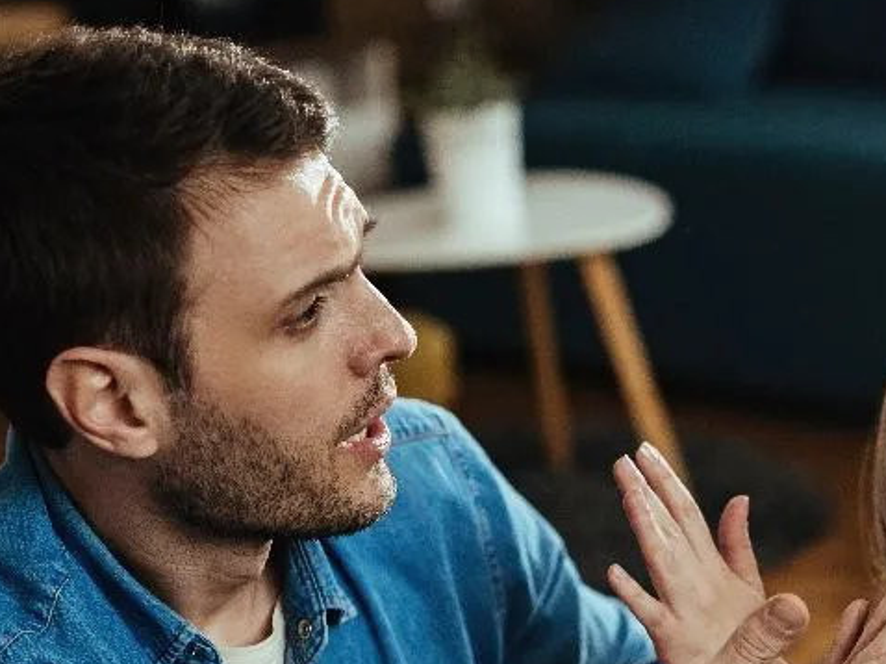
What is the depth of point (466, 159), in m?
4.051
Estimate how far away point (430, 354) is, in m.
4.617
